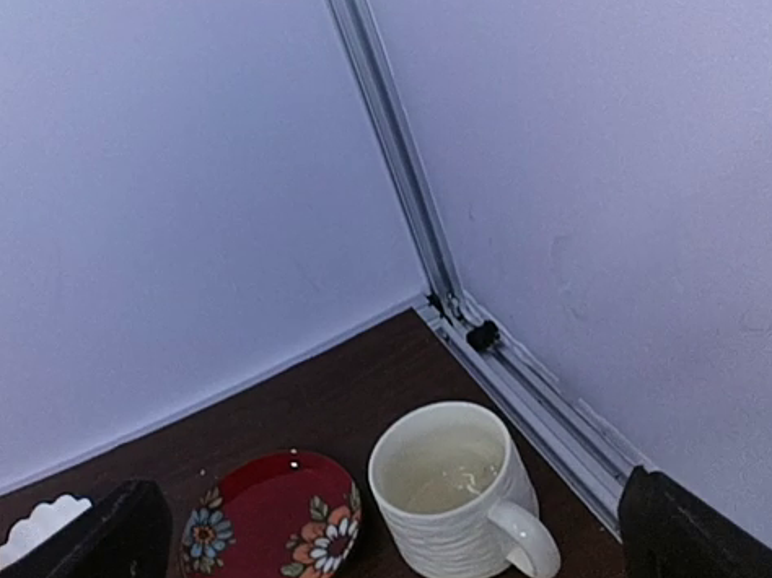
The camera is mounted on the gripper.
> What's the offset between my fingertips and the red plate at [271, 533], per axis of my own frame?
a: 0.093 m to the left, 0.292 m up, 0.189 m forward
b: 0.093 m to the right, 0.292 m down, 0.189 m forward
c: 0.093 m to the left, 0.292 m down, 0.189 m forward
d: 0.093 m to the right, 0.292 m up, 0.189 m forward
c
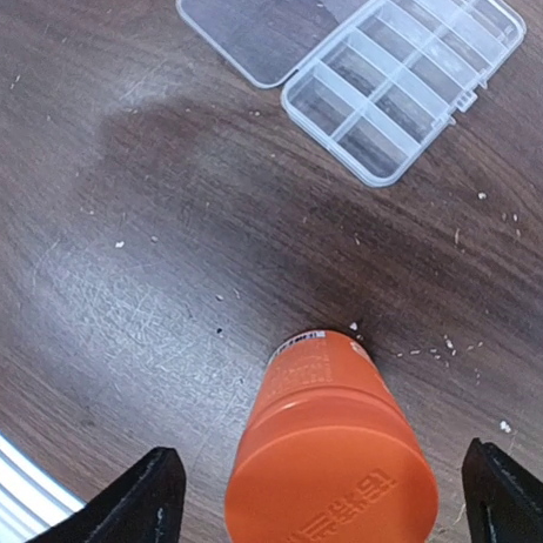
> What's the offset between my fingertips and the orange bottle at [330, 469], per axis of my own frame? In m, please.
0.001 m to the right, 0.015 m up, 0.010 m back
